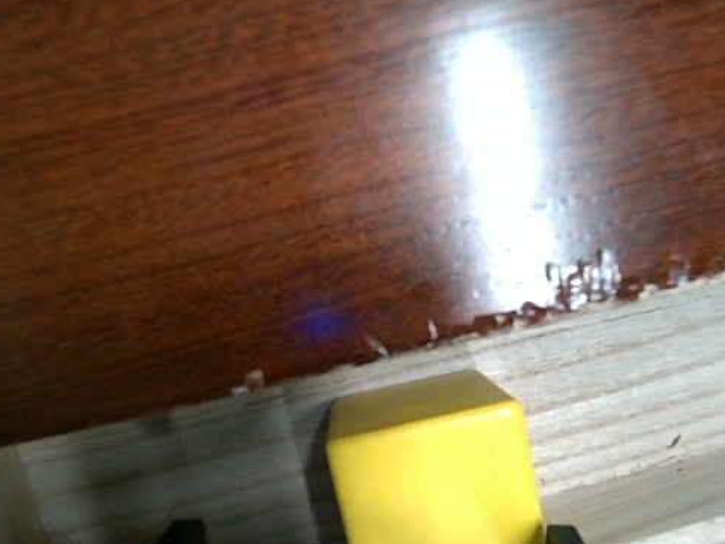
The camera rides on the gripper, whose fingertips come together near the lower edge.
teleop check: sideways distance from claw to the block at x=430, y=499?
About 1.4 centimetres to the right.
